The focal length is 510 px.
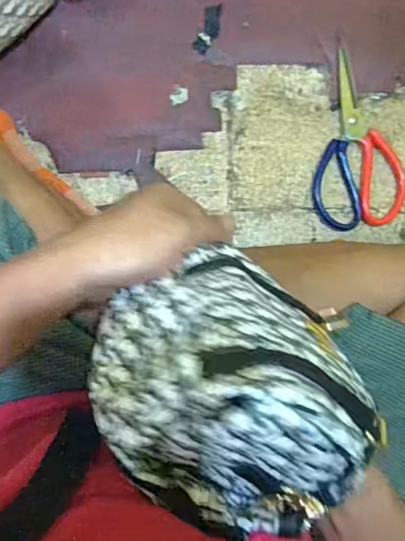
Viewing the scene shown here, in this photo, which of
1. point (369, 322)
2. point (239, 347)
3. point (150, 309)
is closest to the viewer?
point (239, 347)

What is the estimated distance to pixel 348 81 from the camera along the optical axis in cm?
65.8

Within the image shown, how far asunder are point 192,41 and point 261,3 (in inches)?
3.89

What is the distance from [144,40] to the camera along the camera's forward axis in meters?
0.638

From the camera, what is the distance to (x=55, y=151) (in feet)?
2.035

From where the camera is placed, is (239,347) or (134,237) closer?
(239,347)

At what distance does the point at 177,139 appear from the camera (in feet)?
2.072

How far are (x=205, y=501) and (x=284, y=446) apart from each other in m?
0.077

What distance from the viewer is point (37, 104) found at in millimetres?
618

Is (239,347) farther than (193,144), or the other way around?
(193,144)

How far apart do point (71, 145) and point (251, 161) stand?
0.714 ft

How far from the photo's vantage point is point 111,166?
2.052 ft

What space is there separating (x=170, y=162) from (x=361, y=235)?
257 millimetres

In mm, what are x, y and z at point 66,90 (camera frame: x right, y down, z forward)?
(-161, -207, 626)

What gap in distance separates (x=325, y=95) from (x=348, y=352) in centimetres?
35.7

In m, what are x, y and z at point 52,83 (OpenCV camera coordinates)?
(-0.176, -0.214, 0.623)

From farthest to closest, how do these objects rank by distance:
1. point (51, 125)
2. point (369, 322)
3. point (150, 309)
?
1. point (51, 125)
2. point (369, 322)
3. point (150, 309)

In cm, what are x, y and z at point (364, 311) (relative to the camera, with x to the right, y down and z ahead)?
(14.2, 3.8, 45.0)

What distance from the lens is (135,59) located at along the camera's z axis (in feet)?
2.085

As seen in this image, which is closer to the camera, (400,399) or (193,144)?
(400,399)

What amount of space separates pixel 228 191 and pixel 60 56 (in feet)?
0.819

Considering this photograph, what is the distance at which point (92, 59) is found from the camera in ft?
2.072

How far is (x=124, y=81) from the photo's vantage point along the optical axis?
2.075ft
